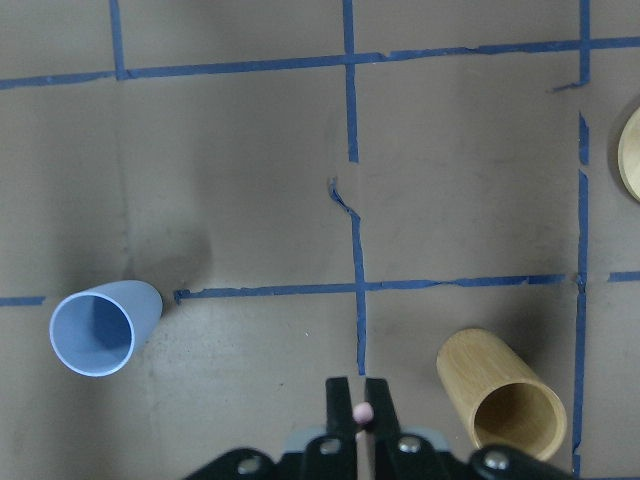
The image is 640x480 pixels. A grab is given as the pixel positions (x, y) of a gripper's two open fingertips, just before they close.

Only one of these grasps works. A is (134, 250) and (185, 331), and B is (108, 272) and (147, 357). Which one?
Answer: B

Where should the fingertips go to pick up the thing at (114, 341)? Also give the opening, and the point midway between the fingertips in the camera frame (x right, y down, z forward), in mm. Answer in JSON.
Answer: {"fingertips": [[81, 285], [135, 362]], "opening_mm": 90, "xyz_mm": [-209, 84, 443]}

